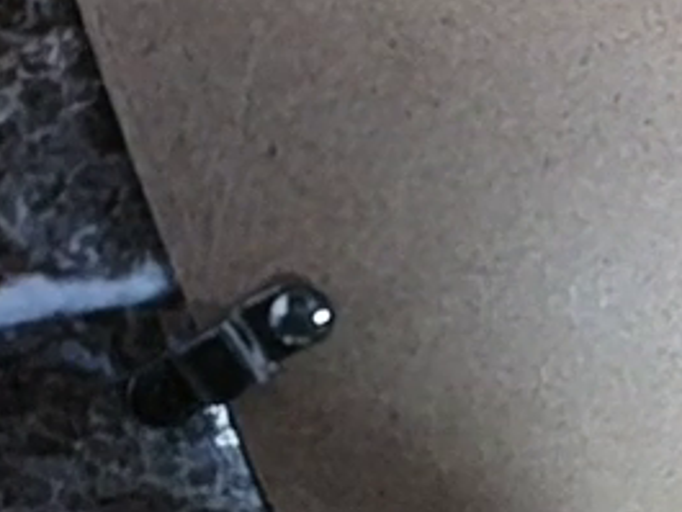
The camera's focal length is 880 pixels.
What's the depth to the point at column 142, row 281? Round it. 9 cm
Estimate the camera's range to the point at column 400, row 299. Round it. 10 cm
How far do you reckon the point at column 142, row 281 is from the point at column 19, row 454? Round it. 2 cm
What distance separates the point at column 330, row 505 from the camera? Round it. 10 cm
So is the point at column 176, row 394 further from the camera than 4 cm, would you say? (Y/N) Y
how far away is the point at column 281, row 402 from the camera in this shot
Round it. 10 cm
